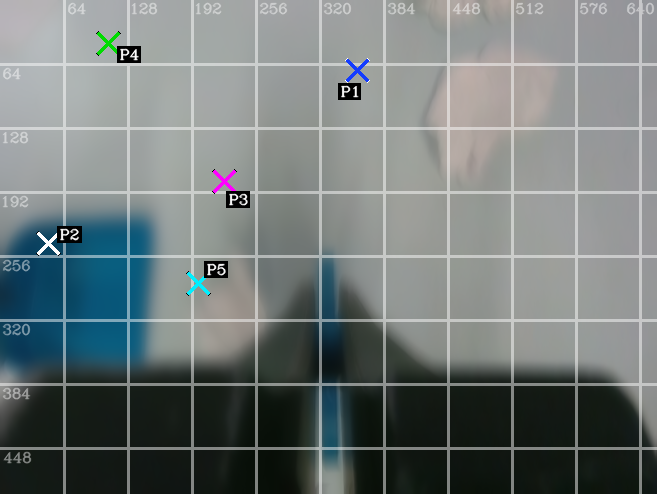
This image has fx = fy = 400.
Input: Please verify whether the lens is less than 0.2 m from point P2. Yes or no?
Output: no
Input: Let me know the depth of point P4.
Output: 0.346 m
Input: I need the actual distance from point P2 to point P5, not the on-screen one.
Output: 0.139 m
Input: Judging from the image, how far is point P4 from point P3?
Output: 0.172 m
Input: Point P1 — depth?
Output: 0.307 m
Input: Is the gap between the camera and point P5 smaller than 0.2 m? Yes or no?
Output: no
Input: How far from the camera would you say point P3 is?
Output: 0.313 m
